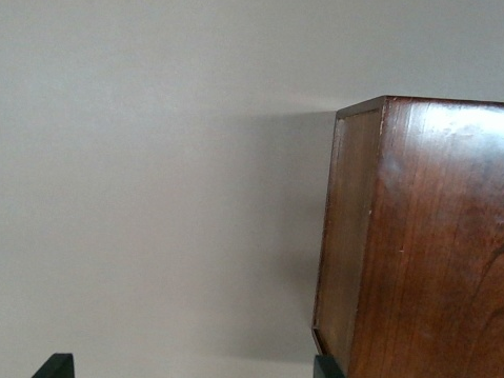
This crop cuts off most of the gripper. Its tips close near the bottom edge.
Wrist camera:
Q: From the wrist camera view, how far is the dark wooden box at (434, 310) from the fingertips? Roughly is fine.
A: Close to 350 mm.
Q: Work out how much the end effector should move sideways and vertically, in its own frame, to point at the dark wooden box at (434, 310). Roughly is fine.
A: Shift 234 mm to the right and 52 mm down.
